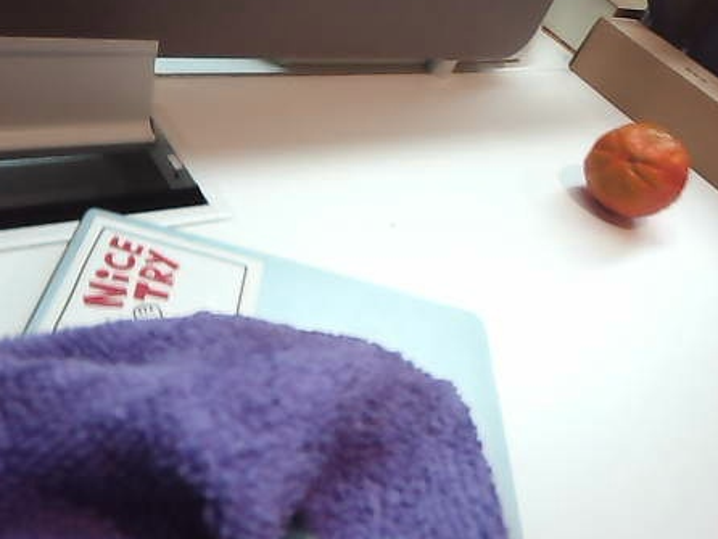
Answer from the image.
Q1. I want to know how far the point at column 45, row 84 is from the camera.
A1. 43.0 centimeters

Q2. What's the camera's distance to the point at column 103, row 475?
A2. 9.3 centimeters

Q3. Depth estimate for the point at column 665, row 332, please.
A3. 51.2 centimeters

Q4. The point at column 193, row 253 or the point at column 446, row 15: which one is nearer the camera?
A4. the point at column 193, row 253

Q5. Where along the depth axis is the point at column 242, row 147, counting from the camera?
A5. 50.2 centimeters

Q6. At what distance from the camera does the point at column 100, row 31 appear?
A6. 45.9 centimeters

